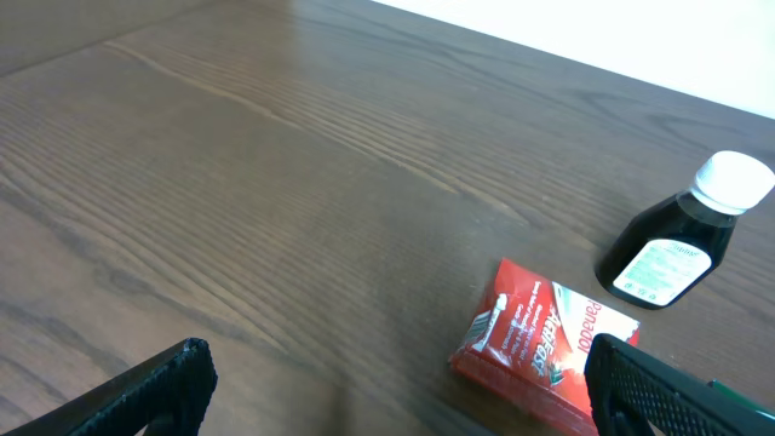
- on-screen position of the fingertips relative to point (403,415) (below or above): Above.
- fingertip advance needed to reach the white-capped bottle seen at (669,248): 13 centimeters.
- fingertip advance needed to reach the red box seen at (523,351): 8 centimeters.
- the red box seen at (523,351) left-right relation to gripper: Right.
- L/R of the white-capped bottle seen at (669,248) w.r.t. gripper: Right.
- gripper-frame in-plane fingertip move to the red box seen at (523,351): 7 centimeters to the right, 8 centimeters down.
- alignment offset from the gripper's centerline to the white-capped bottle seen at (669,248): 17 centimeters to the right, 5 centimeters down.
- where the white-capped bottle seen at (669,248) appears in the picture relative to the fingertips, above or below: Above.
